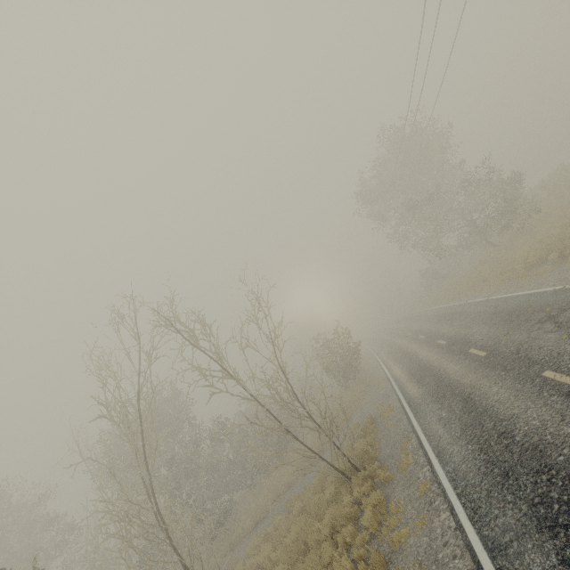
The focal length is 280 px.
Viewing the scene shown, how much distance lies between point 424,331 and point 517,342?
1260 cm

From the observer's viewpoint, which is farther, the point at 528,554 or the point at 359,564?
the point at 359,564

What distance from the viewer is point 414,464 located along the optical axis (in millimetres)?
8945

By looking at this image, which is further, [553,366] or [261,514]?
[261,514]

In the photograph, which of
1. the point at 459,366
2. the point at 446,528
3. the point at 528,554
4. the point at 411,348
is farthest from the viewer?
the point at 411,348

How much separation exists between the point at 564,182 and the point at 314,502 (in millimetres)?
31152

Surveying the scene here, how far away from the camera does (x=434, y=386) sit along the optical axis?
12.0 m

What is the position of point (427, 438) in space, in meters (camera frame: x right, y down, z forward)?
(4.61, 4.98, 9.24)

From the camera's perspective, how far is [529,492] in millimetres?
4996

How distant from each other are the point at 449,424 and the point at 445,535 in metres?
3.45

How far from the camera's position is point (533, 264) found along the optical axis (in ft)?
50.2

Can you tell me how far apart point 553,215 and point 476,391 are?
18.3 meters

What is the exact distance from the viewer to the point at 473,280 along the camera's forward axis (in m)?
21.8

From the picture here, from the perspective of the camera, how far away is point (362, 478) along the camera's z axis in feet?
34.1

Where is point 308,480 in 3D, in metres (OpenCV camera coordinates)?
(1.38, 11.40, 16.62)

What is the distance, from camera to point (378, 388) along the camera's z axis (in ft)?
65.9

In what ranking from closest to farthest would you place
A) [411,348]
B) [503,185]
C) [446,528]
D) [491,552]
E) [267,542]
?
[491,552] → [446,528] → [267,542] → [411,348] → [503,185]

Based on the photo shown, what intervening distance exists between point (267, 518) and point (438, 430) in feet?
44.4

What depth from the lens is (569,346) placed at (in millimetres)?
7188

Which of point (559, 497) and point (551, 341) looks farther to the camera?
point (551, 341)

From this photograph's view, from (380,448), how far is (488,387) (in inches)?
213

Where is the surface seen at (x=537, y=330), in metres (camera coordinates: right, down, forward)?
(7.95, 1.44, 8.98)

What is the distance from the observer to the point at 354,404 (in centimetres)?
2172
